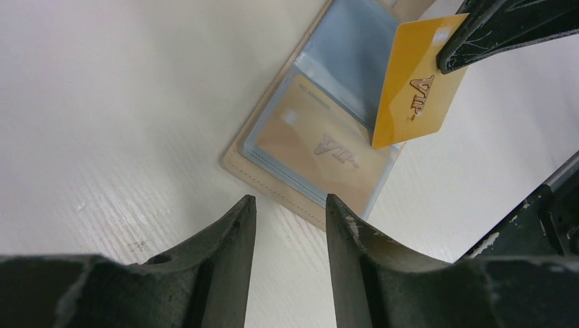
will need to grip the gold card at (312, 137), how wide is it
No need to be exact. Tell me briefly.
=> About 5 cm.
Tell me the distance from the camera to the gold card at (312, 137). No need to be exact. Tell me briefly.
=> 18 cm.
